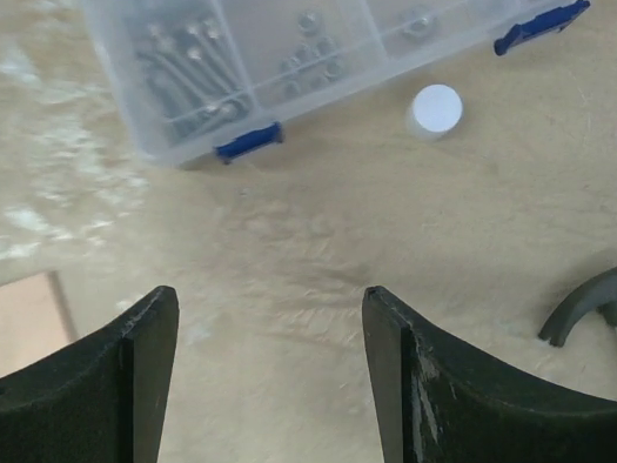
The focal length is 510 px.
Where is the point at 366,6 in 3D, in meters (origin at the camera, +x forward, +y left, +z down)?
(0.223, -0.024, -0.097)

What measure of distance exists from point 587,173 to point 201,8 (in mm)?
177

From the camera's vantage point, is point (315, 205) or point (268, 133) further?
point (315, 205)

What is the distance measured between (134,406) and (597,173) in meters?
0.22

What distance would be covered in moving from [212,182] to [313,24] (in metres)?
0.08

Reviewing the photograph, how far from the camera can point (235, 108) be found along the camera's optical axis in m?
0.19

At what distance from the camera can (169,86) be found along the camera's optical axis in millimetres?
193

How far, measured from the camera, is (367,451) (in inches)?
8.99

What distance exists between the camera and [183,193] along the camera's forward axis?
230mm

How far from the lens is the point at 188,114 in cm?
19.2

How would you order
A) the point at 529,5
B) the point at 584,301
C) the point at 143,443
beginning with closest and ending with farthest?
the point at 143,443 → the point at 529,5 → the point at 584,301

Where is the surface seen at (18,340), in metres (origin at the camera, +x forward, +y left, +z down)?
(0.228, 0.136, 0.051)

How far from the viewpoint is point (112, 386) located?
0.09m

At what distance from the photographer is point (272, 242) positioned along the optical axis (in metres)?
0.23

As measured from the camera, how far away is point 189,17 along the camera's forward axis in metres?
0.19

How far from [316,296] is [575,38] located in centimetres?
16.1

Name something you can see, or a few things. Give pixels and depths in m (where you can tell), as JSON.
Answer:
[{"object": "clear plastic parts box", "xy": [322, 25]}, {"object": "small white round cap", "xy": [435, 109], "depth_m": 0.211}]

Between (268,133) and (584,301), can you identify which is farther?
(584,301)
